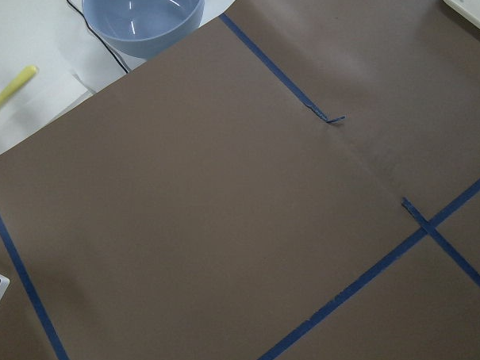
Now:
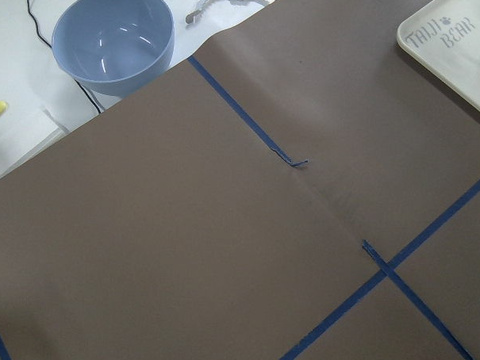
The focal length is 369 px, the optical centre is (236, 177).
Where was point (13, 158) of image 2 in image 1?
[44, 118]
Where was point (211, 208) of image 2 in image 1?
[243, 164]
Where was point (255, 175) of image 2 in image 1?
[288, 132]
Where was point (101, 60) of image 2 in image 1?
[131, 22]
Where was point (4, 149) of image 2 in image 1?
[35, 111]
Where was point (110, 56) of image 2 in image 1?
[140, 19]
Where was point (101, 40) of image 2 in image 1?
[131, 2]
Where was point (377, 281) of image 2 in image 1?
[417, 238]
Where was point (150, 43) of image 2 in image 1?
[179, 5]
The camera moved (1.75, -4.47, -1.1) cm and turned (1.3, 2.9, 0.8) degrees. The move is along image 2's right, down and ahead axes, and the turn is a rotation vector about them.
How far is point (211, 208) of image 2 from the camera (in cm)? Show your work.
In image 1: (243, 164)
Lens distortion: small
Corrected for the turn = (243, 164) rotated by (-1.3, -2.9, -0.8) degrees = (224, 172)
Parallax in y = 172 - 208 = -36 px
Pixels from centre = 172 - 177 = -5 px
Depth = (focal length * move down - pixels from centre * move ahead) / parallax = (369 * (-4.47) - (-5) * (-1.1)) / (-36) = (-1649.43 - 5.5) / (-36) = -1654.93 / (-36) = 46.0 cm
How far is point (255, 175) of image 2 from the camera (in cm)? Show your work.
In image 1: (288, 132)
Lens distortion: small
Corrected for the turn = (288, 132) rotated by (-1.3, -2.9, -0.8) degrees = (268, 140)
Parallax in y = 140 - 175 = -35 px
Pixels from centre = 140 - 177 = -37 px
Depth = (focal length * move down - pixels from centre * move ahead) / parallax = (369 * (-4.47) - (-37) * (-1.1)) / (-35) = (-1649.43 - 40.7) / (-35) = -1690.13 / (-35) = 48.3 cm
